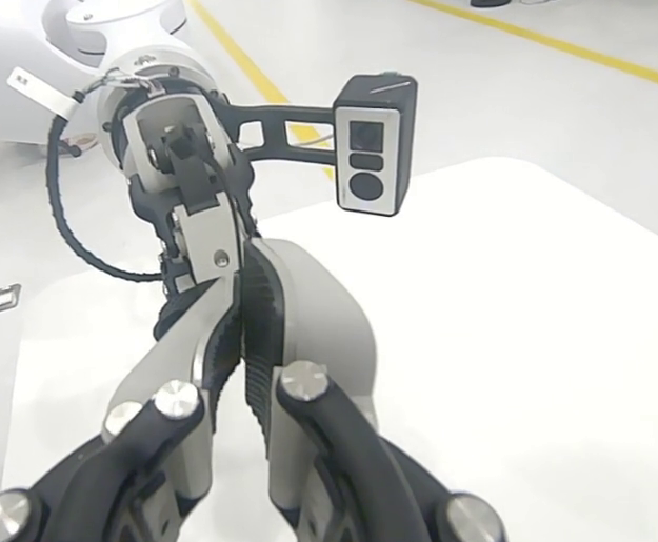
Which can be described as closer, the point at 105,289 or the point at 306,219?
the point at 105,289

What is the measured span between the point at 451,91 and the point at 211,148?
7.865ft

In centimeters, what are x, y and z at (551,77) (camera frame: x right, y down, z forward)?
(99.4, -90.6, 241.3)

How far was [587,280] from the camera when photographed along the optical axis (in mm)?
456

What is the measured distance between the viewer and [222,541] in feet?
0.925

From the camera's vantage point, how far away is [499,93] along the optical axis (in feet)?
7.622

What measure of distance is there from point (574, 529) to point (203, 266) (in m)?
0.262

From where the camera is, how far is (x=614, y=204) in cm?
166.9

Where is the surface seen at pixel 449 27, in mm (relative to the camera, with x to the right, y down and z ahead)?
(692, -1490, 3038)

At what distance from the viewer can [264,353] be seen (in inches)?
4.36

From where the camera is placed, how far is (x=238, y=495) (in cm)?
30.3

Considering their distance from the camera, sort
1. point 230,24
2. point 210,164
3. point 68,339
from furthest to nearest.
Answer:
point 230,24 → point 68,339 → point 210,164

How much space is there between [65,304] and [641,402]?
48.4 cm

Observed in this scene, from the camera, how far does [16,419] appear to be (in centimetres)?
33.9

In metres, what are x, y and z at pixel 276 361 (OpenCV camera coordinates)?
(-0.013, 0.020, 0.105)

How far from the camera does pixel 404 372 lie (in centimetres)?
38.0

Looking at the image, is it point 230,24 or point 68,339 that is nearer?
point 68,339

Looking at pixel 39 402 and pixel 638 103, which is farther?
pixel 638 103

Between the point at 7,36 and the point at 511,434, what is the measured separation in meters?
0.399

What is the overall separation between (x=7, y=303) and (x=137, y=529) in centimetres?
170.9

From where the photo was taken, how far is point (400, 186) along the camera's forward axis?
0.249 meters

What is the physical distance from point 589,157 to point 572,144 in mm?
96

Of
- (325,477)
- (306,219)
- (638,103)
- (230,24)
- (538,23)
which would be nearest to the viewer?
(325,477)
